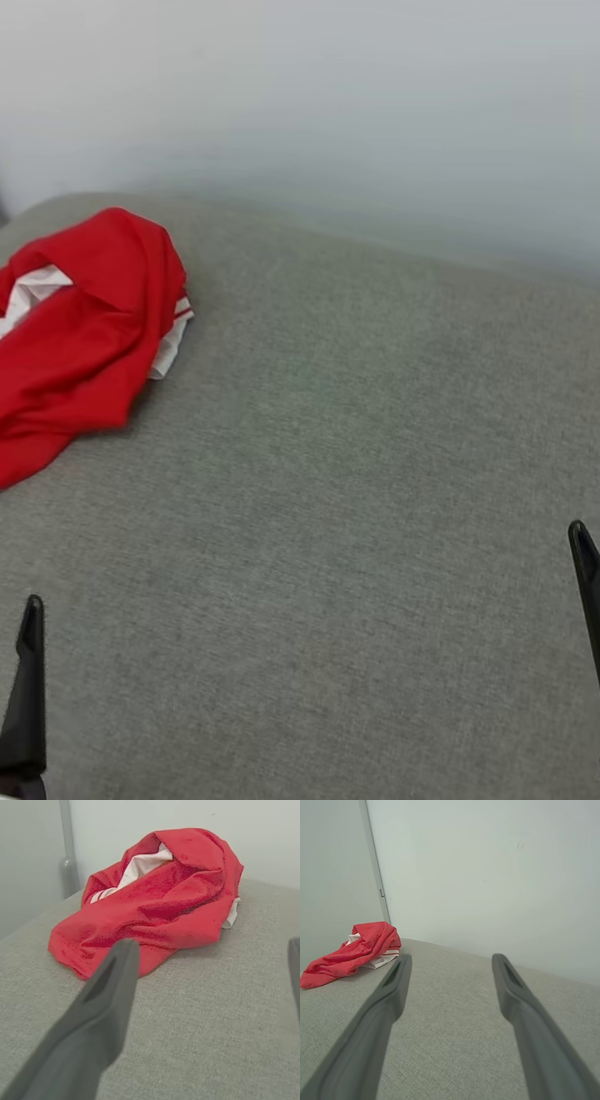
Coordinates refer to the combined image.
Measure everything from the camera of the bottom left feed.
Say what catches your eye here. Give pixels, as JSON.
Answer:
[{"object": "garment", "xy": [156, 896]}]

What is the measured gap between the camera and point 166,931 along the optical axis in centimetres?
34.0

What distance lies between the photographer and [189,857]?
1.323ft

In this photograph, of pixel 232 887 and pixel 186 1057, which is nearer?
pixel 186 1057

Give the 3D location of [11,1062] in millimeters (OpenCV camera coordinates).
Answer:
(-93, 76, 282)

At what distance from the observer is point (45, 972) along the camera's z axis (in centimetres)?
36.2

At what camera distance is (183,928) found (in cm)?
34.0

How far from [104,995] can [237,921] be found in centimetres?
34.9

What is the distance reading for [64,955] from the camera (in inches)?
14.07

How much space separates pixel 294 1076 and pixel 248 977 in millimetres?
103

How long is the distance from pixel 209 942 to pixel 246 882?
22.1cm

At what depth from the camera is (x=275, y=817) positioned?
0.673m

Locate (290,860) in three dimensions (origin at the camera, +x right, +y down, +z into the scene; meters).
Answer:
(0.274, -0.178, 0.699)

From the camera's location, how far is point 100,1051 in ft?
0.271

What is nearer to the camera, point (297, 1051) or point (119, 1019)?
point (119, 1019)

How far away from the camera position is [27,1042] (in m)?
0.296

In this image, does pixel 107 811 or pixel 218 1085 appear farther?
pixel 107 811

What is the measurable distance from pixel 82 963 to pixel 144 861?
145 millimetres
